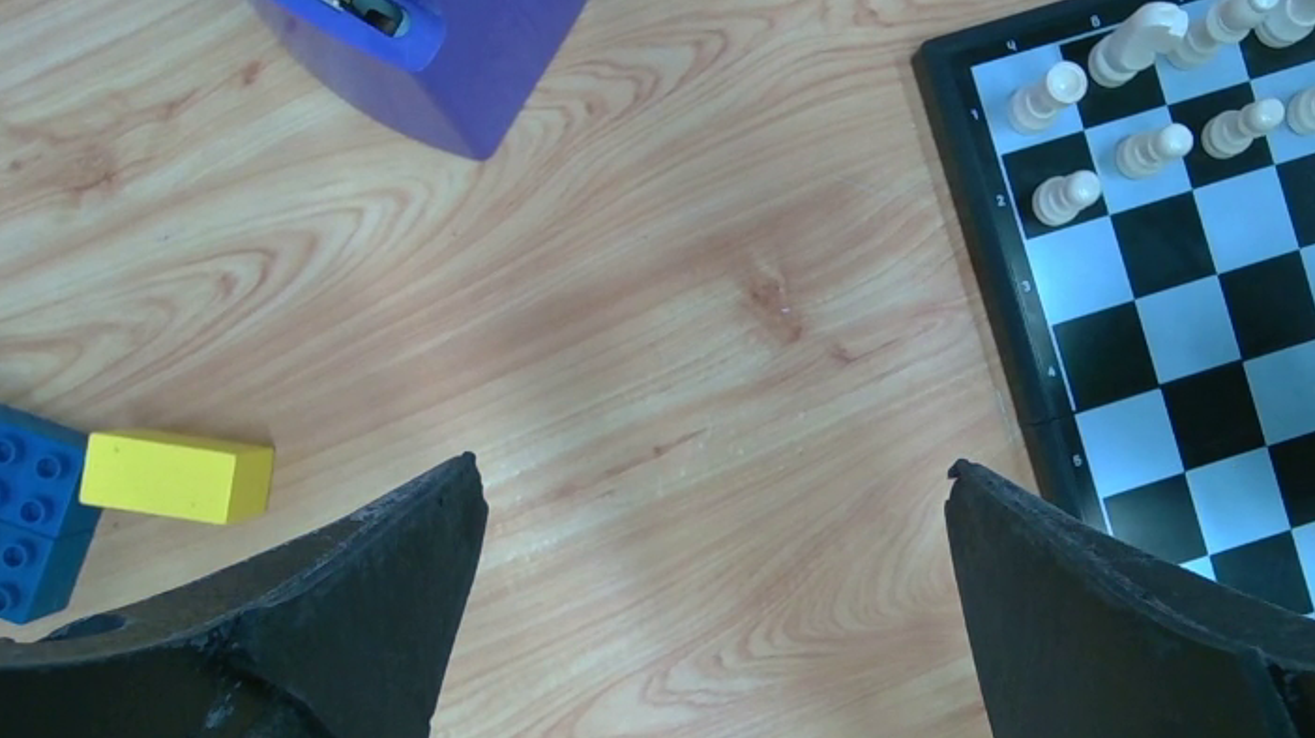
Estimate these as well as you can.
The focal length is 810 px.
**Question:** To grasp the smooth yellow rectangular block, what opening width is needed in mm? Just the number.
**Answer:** 28

